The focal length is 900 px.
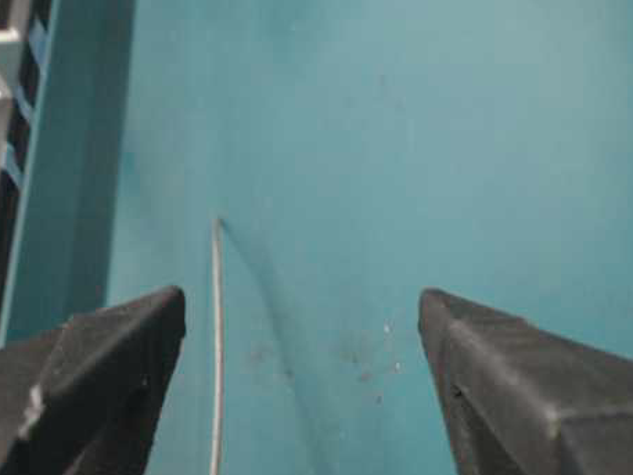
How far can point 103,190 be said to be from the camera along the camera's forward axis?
333 mm

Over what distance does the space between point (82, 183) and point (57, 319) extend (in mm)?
56

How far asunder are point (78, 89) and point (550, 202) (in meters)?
0.19

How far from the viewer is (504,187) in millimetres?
326

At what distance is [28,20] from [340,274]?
0.484 ft

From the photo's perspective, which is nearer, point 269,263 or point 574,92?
point 269,263

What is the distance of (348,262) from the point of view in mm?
313

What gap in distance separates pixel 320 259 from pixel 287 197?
0.095ft

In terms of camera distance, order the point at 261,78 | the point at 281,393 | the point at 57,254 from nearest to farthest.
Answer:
1. the point at 281,393
2. the point at 57,254
3. the point at 261,78

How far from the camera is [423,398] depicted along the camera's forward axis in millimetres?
285

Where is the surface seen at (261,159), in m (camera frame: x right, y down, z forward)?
(-0.021, -0.029, 0.337)

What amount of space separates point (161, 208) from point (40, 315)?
5.7 centimetres

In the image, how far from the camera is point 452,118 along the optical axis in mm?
344

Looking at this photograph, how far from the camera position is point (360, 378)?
0.29 m

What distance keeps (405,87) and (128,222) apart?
0.12m

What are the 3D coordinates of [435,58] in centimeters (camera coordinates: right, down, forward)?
(4.7, -7.1, 36.0)

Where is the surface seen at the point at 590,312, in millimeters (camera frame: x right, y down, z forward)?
(91, 25, 298)

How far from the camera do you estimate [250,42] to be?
1.208 ft

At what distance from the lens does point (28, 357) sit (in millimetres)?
101

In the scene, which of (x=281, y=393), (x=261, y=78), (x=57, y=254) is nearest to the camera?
(x=281, y=393)

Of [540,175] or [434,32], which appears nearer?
[540,175]

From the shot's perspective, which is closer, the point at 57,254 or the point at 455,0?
the point at 57,254

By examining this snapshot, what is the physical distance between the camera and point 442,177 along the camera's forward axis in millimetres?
330
